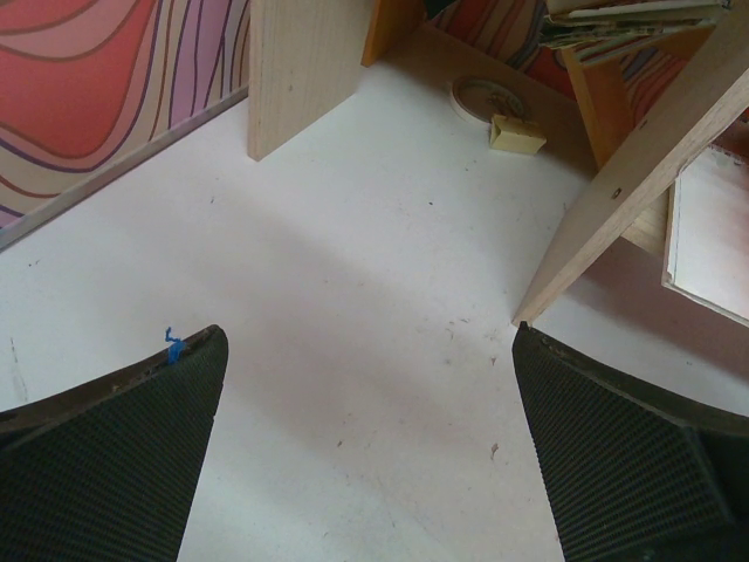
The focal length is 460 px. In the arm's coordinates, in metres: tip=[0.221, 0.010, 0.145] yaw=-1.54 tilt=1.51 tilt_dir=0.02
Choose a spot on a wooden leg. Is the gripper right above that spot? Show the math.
Wooden leg: at (708, 94)
Spot straight below the gripper: (312, 455)
Error right in the image ≈ 0.154 m
Error up in the image ≈ 0.124 m
Image right, in the arm's axes = (cos(yaw), sin(yaw)) = (cos(-1.54), sin(-1.54)) = (0.031, -1.000)
Image up, in the arm's axes = (-sin(yaw), cos(yaw)) = (1.000, 0.031)
Move = error right · image right + error up · image up = 0.154 · (0.031, -1.000) + 0.124 · (1.000, 0.031) = (0.129, -0.150) m
New position = tip + move = (0.221, 0.010) + (0.129, -0.150) = (0.350, -0.140) m
Length of the move = √(0.129² + (-0.150)²) = 0.198 m
Lined up (within 0.02 m)? 0.198 ≥ 0.02, so no
